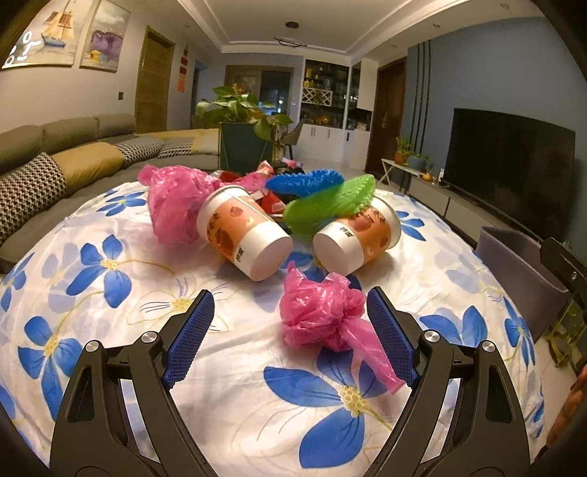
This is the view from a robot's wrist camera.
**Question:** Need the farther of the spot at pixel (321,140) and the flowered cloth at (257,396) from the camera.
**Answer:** The spot at pixel (321,140)

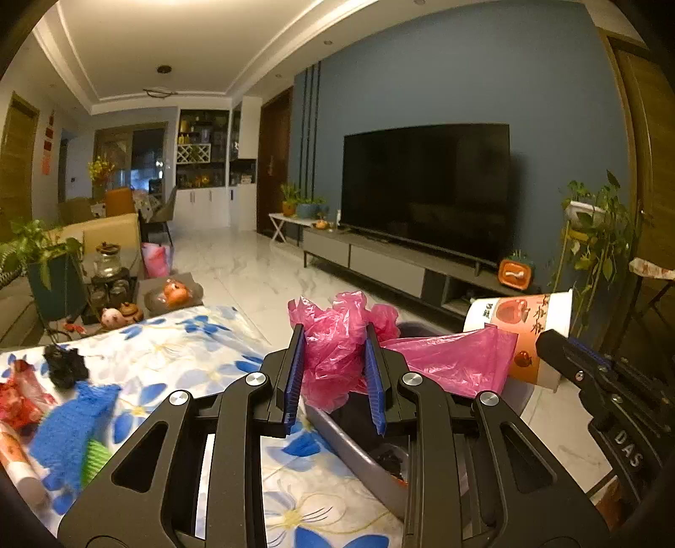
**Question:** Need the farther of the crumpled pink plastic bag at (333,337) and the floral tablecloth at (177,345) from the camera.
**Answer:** The floral tablecloth

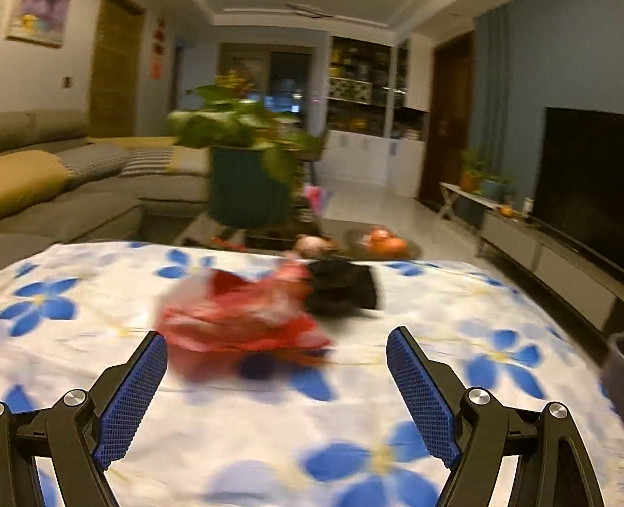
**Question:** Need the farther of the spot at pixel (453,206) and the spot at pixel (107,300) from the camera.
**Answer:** The spot at pixel (453,206)

